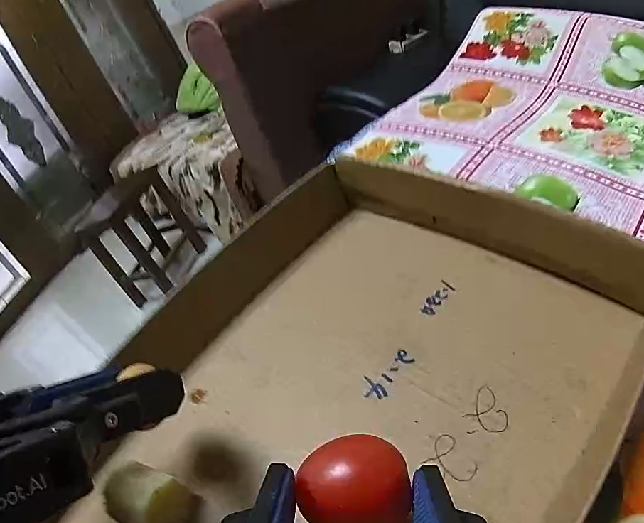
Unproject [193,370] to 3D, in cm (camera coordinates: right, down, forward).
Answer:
(-7.2, 5.8, 23.1)

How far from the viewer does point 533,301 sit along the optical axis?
190mm

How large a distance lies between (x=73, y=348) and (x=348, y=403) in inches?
86.02

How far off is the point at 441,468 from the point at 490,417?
0.095 feet

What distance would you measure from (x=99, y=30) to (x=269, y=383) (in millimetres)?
3188

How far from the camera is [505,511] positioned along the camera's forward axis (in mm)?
126

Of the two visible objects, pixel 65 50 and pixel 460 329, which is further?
pixel 65 50

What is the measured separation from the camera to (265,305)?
0.250m

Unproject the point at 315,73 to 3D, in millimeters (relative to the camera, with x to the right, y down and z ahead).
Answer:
(-29, -607, 1312)

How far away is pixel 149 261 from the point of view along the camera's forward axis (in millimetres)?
1645

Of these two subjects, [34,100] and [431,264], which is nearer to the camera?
[431,264]

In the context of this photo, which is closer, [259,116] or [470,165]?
[470,165]

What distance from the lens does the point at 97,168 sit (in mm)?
2762

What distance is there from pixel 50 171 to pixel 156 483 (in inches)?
119.21

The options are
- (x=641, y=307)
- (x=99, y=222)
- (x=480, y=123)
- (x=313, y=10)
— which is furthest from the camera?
(x=99, y=222)

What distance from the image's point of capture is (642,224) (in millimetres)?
205

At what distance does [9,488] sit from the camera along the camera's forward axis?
0.213 ft

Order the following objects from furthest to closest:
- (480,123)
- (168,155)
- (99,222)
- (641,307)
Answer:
(168,155)
(99,222)
(480,123)
(641,307)

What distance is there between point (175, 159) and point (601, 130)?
5.930 feet

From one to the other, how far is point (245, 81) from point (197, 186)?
678 mm

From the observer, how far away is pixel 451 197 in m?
0.225

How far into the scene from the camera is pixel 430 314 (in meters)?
0.204

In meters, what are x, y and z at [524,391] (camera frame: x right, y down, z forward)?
(0.082, 0.050, 0.159)
